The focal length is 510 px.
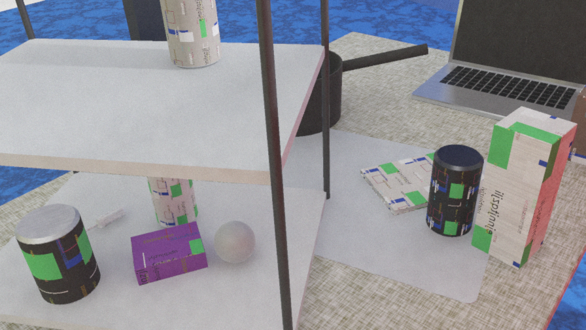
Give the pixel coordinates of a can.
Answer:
(454, 190)

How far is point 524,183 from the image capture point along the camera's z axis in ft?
2.029

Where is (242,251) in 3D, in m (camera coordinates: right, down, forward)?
(-0.065, 0.113, 0.664)

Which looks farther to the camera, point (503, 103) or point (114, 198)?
point (503, 103)

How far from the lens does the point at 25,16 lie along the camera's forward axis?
751mm

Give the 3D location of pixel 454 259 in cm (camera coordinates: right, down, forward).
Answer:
(22.2, 13.0, 70.1)

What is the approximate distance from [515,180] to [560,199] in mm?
233

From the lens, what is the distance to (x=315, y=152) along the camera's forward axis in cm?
95.0

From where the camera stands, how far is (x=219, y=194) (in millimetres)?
829

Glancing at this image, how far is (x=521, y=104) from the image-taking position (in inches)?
41.42

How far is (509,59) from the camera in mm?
1170

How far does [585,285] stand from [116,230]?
4.722ft

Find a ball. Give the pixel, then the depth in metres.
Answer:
[234, 241], 0.660 metres

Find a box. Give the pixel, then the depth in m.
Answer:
[168, 253], 0.673 m

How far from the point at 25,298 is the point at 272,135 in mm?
453

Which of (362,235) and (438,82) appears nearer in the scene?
(362,235)

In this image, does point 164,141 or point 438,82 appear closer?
point 164,141

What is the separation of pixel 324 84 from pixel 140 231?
0.346 meters

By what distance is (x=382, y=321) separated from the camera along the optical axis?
0.621 metres

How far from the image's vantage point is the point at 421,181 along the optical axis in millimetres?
841
